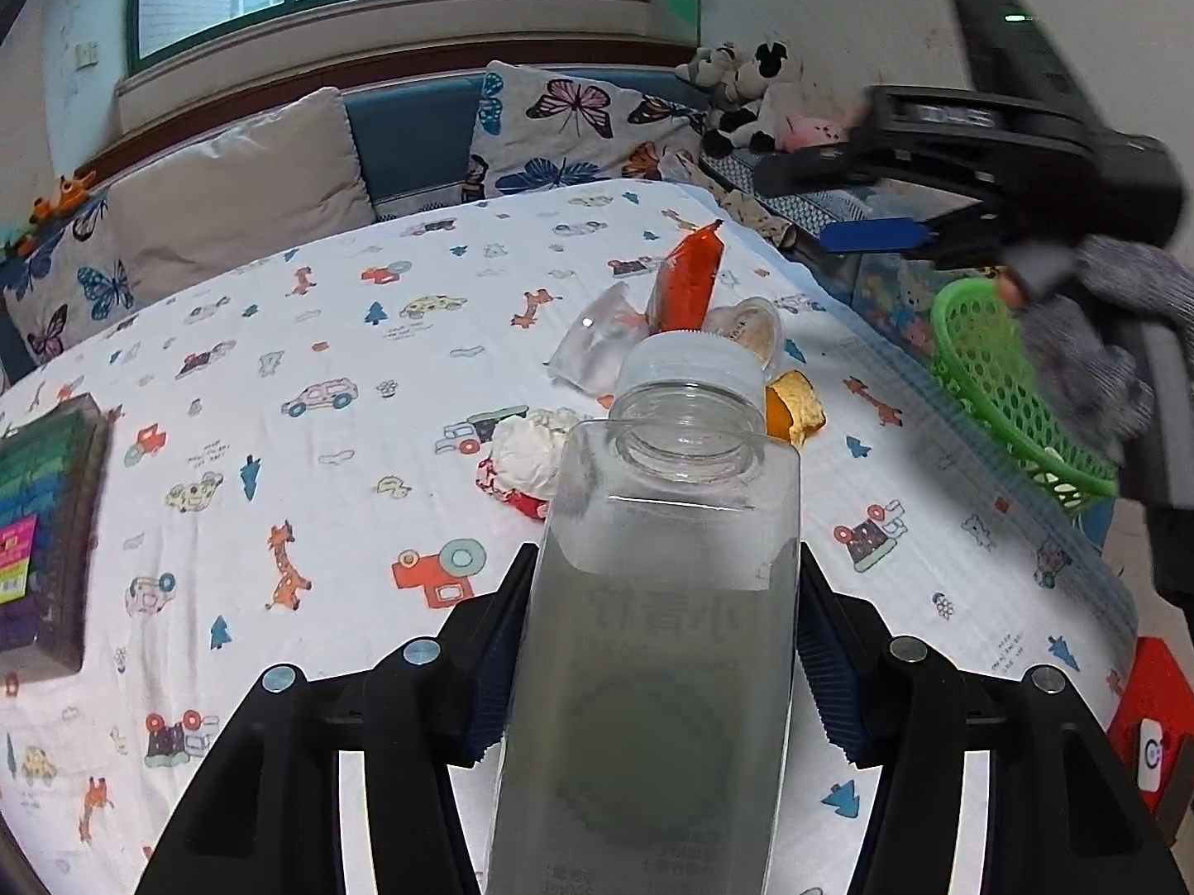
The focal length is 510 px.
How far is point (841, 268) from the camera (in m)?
1.055
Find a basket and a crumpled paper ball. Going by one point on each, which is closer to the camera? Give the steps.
Basket: pixel (991, 374), depth ≈ 50.8 cm
Crumpled paper ball: pixel (527, 453), depth ≈ 20.1 cm
Depths: 20.1 < 50.8
Closer to the camera: crumpled paper ball
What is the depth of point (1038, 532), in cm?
27.1
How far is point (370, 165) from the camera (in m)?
0.911
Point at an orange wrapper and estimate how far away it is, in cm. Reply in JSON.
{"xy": [689, 276], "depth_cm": 25.9}
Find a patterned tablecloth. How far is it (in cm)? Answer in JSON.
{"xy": [331, 457], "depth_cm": 24.3}
